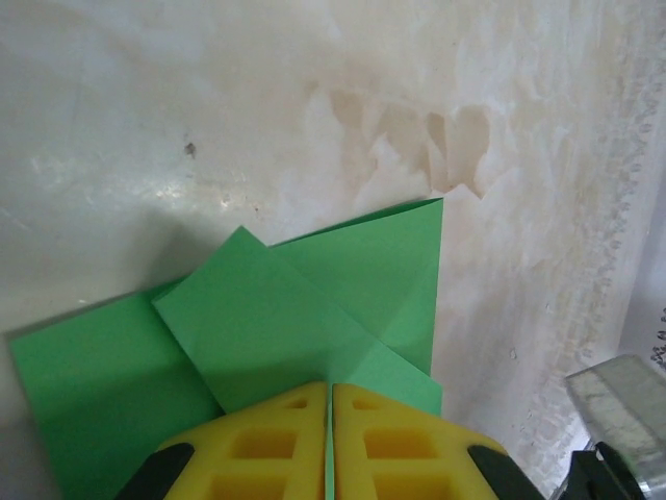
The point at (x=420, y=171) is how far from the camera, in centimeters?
It's roughly 10.9 cm from the lens.
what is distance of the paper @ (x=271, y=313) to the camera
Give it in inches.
I'd say 3.0 in.
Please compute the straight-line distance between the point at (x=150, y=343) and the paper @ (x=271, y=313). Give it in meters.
Approximately 0.022 m.
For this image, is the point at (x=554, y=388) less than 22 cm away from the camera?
No
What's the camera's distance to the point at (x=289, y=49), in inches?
Depth: 2.8 in.
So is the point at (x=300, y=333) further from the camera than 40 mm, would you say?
Yes
